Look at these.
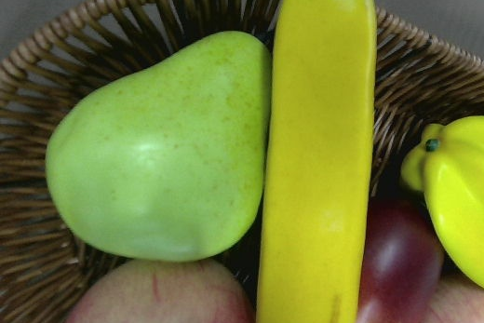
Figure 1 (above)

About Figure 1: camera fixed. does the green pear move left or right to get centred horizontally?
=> right
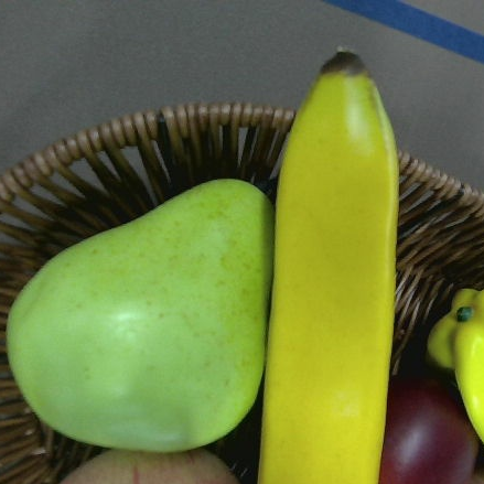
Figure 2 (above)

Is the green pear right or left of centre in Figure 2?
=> left
